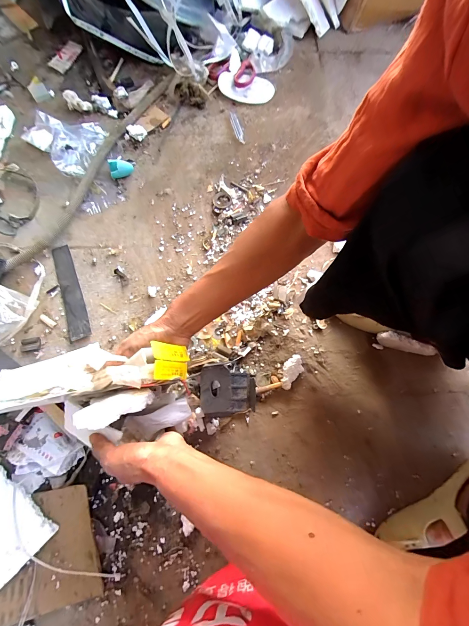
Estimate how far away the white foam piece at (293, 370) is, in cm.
48.6
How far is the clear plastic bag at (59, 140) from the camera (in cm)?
59.9
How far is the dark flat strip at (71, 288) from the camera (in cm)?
52.4
